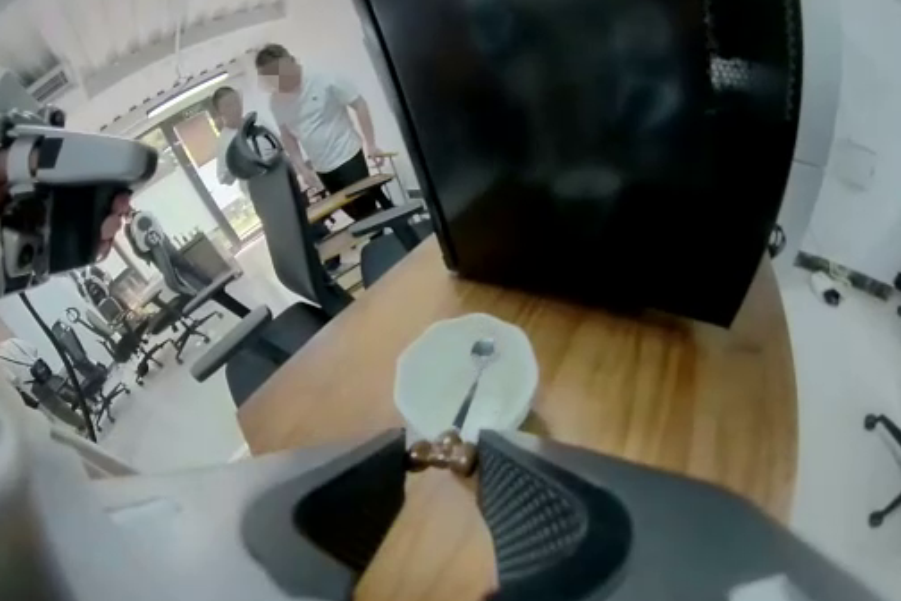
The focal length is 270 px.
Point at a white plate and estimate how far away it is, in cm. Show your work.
Position in the image: (433, 369)
Opposite edges: (395, 377), (537, 377)
Size in the image = 537 - 395 = 142 px
Real size ≈ 10.6 cm
Depth = focal length × real size / size in the image = 270 × 10.6 / 142 = 20.2 cm
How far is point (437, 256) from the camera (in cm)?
49.0
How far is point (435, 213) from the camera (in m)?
0.36
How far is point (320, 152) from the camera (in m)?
1.52
